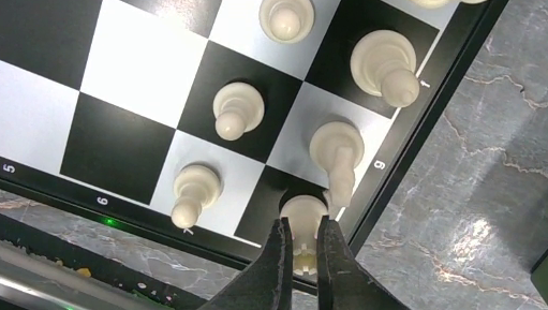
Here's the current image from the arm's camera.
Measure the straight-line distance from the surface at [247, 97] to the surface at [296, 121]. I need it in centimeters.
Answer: 1.9
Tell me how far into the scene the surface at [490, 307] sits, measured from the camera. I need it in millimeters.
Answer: 203
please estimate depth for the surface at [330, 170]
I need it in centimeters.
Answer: 14.4
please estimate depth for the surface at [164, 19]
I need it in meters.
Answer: 0.142
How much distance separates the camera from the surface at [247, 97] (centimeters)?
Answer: 14.5
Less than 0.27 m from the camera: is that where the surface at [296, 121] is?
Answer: yes
